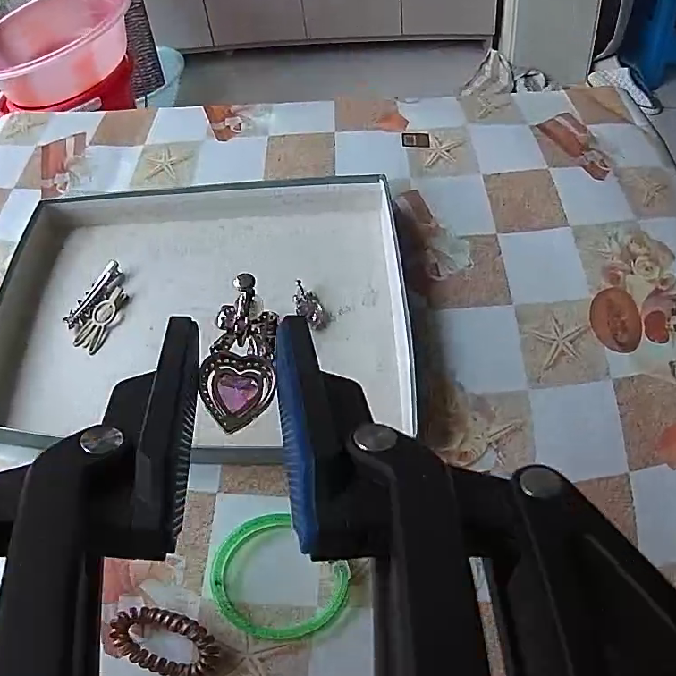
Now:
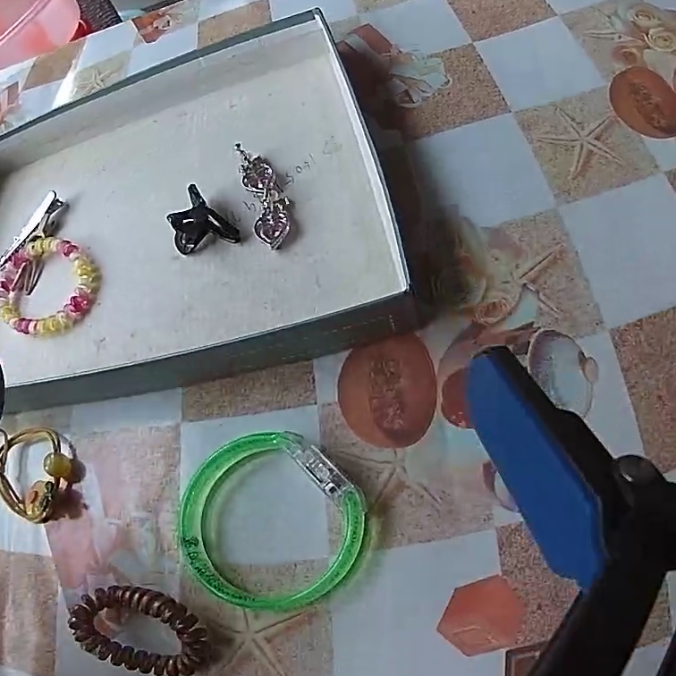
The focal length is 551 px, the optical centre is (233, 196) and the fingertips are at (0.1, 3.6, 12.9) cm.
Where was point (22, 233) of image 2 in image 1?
[88, 295]
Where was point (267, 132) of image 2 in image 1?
[318, 269]
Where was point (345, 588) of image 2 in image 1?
[325, 631]
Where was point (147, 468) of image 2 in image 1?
[183, 521]
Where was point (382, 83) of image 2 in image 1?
[418, 251]
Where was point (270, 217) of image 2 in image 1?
[315, 348]
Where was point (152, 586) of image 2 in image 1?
[177, 610]
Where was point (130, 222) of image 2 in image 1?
[186, 311]
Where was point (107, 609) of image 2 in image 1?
[136, 624]
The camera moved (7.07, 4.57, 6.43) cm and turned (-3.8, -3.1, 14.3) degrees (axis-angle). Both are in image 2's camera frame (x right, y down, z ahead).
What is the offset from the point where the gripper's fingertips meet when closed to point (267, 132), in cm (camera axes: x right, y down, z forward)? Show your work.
Match in image 1: (318, 269)
Lens distortion: small
Corrected for the turn = (318, 269) rotated by (3.8, 3.1, -14.3) degrees = (359, 206)
Parallax in x = 359 - 267 = 92 px
Pixels from centre = 359 - 233 = 126 px
Depth = (focal length * move right - pixels from centre * move ahead) / parallax = (551 * 7.07 - 126 * 6.43) / 92 = (3895.57 - 810.18) / 92 = 3085.39 / 92 = 33.5 cm
Right of the camera = (x - centre x) * depth / focal length = (267 - 233) * 33.5 / 551 = 2.1 cm
Down from the camera = (y - centre y) * depth / focal length = (132 - 196) * 33.5 / 551 = -3.9 cm
From the fingertips = (right, down, depth) - fingertips = (2.1, -3.9, 33.5) - (0.1, 3.6, 12.9) = (2.0, -7.5, 20.6) cm
Between the fingers? no
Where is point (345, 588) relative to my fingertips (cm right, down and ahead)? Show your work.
Match in image 1: (325, 631)
Lens distortion: too large to triangulate
Depth by eye: about 16.4 cm
Right of the camera: about 4.2 cm
Down from the camera: about 14.6 cm
From the fingertips = (right, down, depth) - fingertips = (4.2, 14.6, 16.4) - (0.1, 3.6, 12.9) = (4.1, 11.0, 3.5) cm
Between the fingers? no
